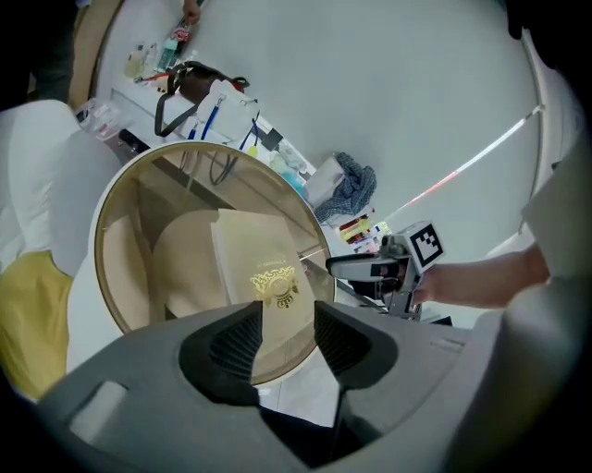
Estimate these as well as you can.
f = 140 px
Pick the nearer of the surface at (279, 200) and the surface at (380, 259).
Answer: The surface at (380, 259) is nearer the lens.
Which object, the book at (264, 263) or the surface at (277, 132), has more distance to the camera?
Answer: The surface at (277, 132) is the farther one.
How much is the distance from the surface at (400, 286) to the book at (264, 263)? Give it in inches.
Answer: 8.7 in or so.
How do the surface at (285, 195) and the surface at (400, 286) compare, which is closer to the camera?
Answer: The surface at (400, 286), it seems.
